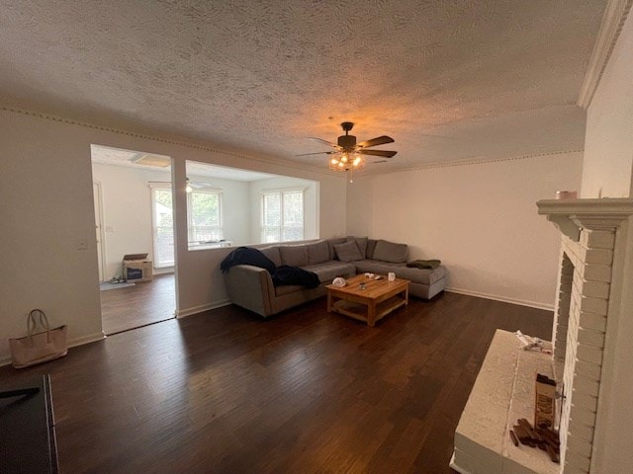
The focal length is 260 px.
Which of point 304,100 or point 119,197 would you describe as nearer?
point 304,100

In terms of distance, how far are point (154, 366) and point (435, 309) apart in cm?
362

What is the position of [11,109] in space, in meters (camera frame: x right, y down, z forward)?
(-2.81, -1.18, 2.40)

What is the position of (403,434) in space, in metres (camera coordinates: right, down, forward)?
(0.57, 1.29, 1.71)

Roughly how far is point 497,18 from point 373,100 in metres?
1.05

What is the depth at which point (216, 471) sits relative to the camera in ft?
4.77

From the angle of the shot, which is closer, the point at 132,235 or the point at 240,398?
the point at 240,398

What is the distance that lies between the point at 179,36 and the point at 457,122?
2.69 metres

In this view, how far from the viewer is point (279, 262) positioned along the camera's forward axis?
181 inches

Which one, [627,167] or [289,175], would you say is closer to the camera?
[627,167]

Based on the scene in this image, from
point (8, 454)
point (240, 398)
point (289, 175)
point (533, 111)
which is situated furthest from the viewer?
point (289, 175)

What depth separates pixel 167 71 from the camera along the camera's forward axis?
1.87 m

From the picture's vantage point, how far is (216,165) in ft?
13.1

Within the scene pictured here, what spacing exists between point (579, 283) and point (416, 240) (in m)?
4.09

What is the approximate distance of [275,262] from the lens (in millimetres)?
4535

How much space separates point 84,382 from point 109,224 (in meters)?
4.32

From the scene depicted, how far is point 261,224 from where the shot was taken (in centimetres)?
783

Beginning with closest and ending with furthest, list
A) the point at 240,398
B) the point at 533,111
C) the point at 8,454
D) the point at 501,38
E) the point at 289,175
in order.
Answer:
the point at 8,454 < the point at 501,38 < the point at 240,398 < the point at 533,111 < the point at 289,175

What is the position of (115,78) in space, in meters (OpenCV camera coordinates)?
(-1.52, -1.20, 1.97)

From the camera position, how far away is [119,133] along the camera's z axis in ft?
9.90

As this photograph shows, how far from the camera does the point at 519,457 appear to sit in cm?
136

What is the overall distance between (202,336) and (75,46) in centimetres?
276

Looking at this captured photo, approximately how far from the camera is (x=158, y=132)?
327 centimetres
